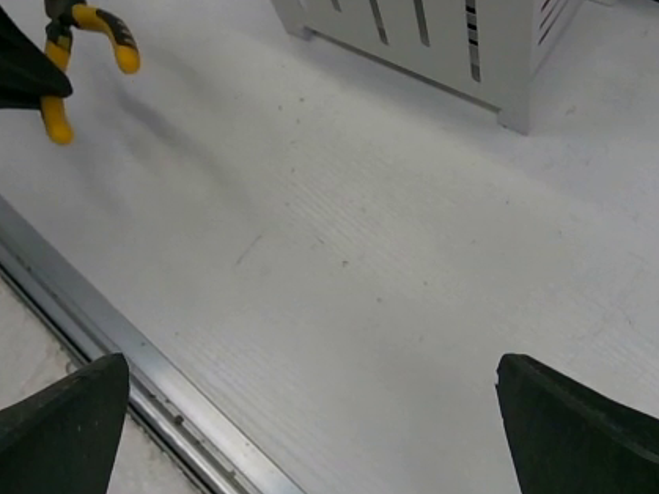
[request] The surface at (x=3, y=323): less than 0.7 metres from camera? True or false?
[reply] True
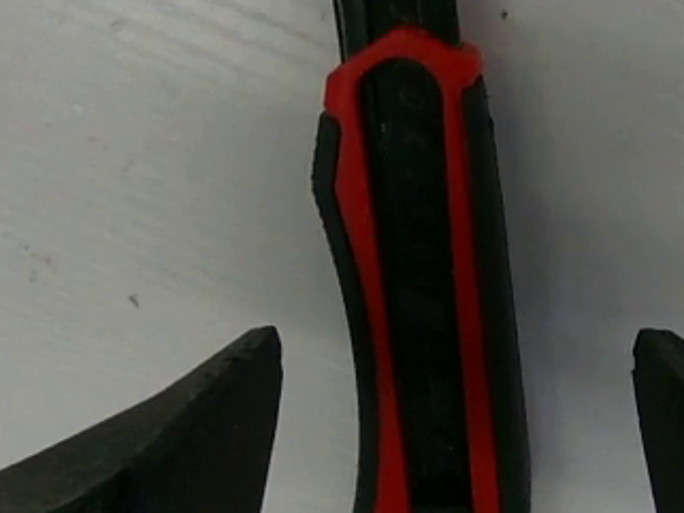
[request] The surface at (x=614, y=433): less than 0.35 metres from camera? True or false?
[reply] True
